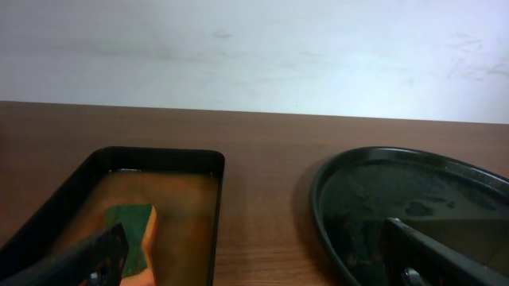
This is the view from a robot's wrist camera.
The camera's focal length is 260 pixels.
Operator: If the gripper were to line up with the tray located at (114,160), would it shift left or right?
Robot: The tray located at (114,160) is positioned to the gripper's left.
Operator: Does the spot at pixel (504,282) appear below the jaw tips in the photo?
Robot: Yes.
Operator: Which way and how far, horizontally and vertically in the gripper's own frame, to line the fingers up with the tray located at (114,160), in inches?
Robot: The alignment correction needed for the tray located at (114,160) in the gripper frame is 8.1 inches left and 4.5 inches down.
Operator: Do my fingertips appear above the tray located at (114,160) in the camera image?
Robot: No.
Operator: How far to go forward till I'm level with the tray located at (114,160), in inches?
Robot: Ignoring sideways offset, the tray located at (114,160) is ahead of the fingertips along the gripper's pointing direction by 10.1 inches.
